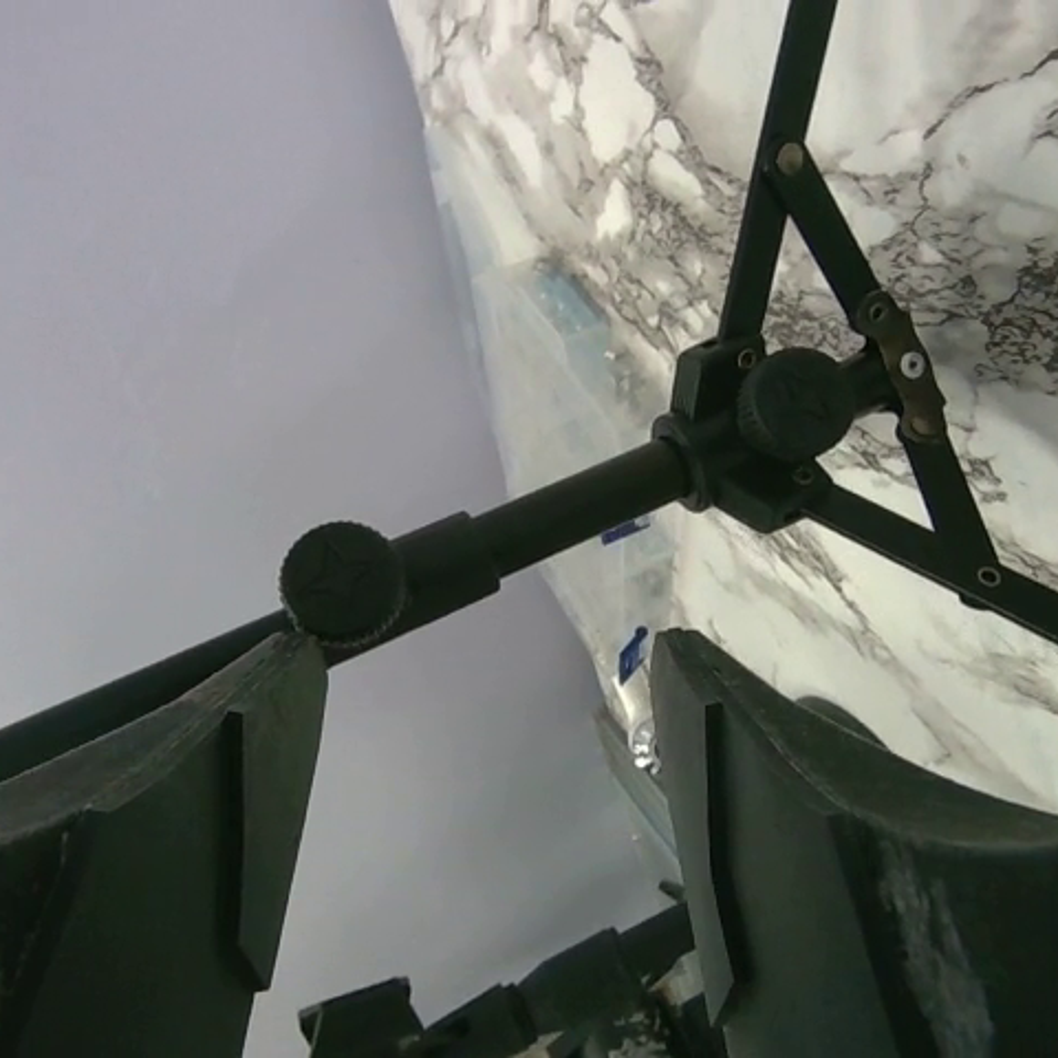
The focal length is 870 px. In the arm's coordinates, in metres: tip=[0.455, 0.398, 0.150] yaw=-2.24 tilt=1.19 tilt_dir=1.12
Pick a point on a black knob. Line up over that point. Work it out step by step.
Black knob: pixel (344, 574)
Going straight down, the gripper lands at: (945, 464)
Error right in the picture ≈ -0.022 m
Error up in the picture ≈ 0.003 m
Picture right, in the arm's axes = (cos(yaw), sin(yaw)) = (cos(-2.24), sin(-2.24)) = (-0.620, -0.784)
Picture up, in the arm's axes = (-sin(yaw), cos(yaw)) = (0.784, -0.620)
Move = error right × picture right + error up × picture up = -0.022 × (-0.620, -0.784) + 0.003 × (0.784, -0.620) = (0.016, 0.015) m
New position = tip + move = (0.455, 0.398) + (0.016, 0.015) = (0.471, 0.413) m
Distance to move = √(0.016² + 0.015²) = 0.022 m
Lined up already (within 0.02 m)? 0.022 ≥ 0.02, so no
